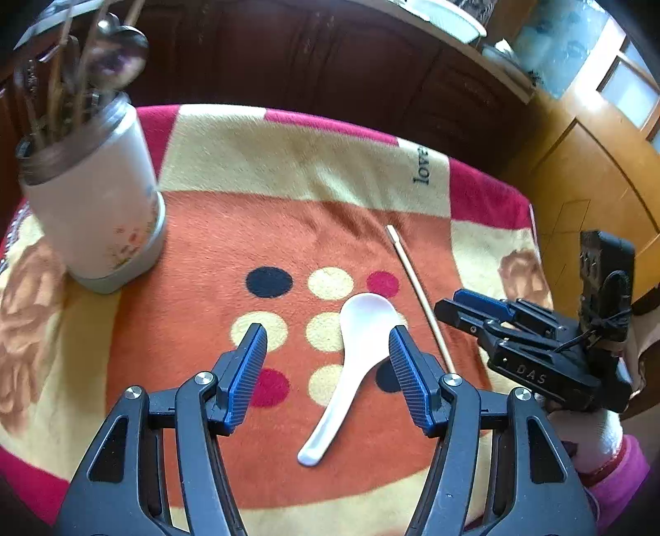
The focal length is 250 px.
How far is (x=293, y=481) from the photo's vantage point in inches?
5.02

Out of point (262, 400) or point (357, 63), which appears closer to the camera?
point (262, 400)

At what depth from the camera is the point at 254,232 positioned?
0.710ft

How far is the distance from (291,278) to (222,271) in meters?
0.056

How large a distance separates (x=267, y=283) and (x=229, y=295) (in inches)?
1.26

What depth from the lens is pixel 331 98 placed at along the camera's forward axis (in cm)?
77.9

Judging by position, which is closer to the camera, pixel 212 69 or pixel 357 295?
pixel 357 295

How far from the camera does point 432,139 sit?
0.937 meters

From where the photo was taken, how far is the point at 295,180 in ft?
0.803

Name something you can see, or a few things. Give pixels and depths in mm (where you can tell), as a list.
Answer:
- wooden door (598,157)
- white utensil jar (95,198)
- patterned blanket (289,165): 243 mm
- white ceramic spoon (355,355): 180 mm

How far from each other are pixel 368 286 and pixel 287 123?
0.188 meters

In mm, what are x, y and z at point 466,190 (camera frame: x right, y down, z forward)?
(200, -115, 313)

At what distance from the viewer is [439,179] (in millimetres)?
297

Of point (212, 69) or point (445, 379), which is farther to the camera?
point (212, 69)

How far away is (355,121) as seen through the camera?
87.2 centimetres

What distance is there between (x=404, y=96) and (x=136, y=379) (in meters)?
1.061

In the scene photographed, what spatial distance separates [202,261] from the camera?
0.188m

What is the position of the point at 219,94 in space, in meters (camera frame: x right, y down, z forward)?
(-0.388, -0.638, 0.699)
